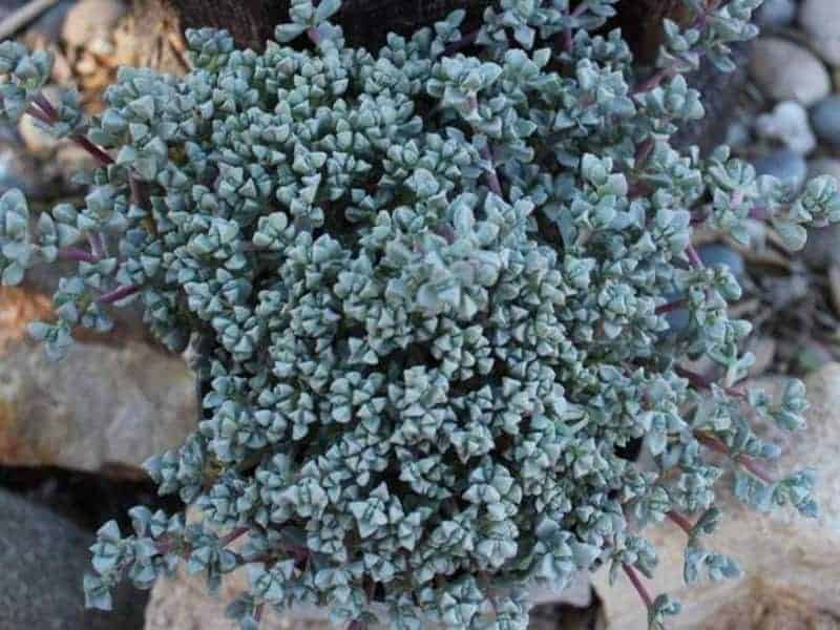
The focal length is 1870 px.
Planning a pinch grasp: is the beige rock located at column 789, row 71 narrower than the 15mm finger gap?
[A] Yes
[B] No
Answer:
B
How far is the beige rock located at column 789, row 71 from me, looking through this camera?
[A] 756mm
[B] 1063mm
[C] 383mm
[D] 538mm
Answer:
B
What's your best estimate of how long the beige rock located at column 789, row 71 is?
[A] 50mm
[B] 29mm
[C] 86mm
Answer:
A
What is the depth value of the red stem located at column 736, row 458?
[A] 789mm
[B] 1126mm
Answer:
A
